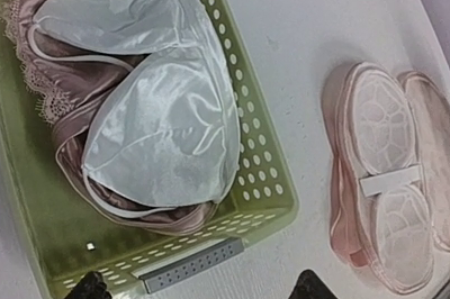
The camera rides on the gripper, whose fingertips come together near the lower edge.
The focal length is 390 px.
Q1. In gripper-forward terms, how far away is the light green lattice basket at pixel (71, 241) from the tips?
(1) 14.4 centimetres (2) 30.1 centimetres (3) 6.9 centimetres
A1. 1

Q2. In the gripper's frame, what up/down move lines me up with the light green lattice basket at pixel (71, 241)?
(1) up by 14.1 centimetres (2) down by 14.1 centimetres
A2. 2

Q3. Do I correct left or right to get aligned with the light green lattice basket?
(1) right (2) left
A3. 2

